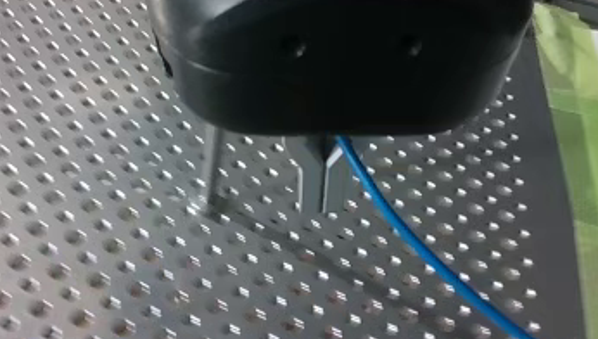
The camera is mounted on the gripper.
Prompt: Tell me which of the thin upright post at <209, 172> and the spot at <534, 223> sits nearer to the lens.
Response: The thin upright post at <209, 172>.

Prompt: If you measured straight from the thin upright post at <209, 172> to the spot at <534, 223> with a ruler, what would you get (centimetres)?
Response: 20.6 centimetres.

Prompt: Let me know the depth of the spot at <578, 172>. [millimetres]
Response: 368 millimetres.

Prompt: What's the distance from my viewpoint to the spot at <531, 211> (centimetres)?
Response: 33.9 centimetres.

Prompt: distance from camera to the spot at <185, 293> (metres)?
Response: 0.264 metres.

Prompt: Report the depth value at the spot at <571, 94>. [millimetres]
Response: 415 millimetres.

